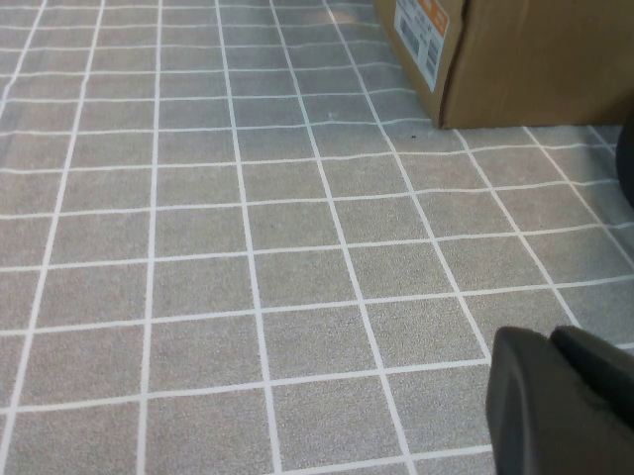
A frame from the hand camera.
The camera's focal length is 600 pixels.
Looking at the point at column 97, row 117 and the point at column 249, row 396, the one further back is the point at column 97, row 117.
Between the point at column 535, row 126 and the point at column 485, row 436, the greater distance from the camera belongs to the point at column 535, row 126.
The depth of the point at column 227, row 343 is 26.2 centimeters.
The estimated depth of the point at column 212, row 454 from the camera is 22.4 centimeters.
The distance from the point at column 535, row 126 to the point at column 227, row 343 is 26.9 centimeters.
